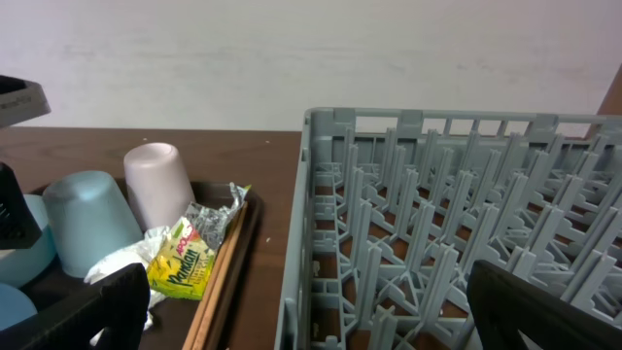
Operator: How far forward of the tool tip is the light-blue cup seen at 93,225, along the tool axis?
A: 354 millimeters
B: 164 millimeters
Robot: B
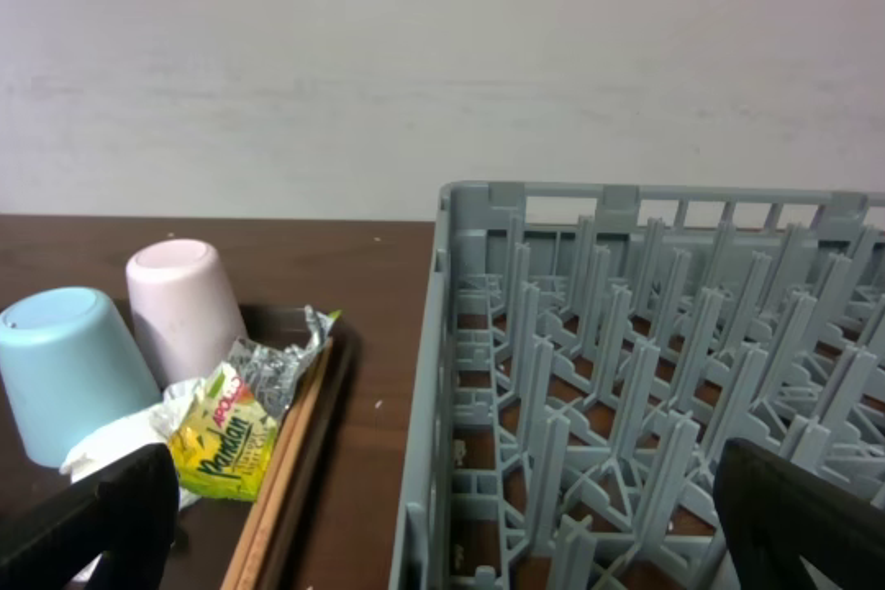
Operator: How far forward of the tool tip is the light-blue cup seen at 77,377, along the tool axis?
A: 79 millimeters
B: 163 millimeters
C: 235 millimeters
D: 113 millimeters
Robot: B
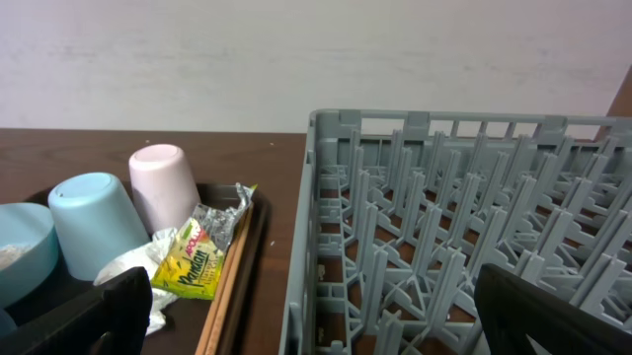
Operator: How far forward of the tool tip is the small light-blue bowl seen at 27,228, along the tool axis?
A: 122 millimeters
B: 42 millimeters
C: 71 millimeters
D: 208 millimeters
Robot: D
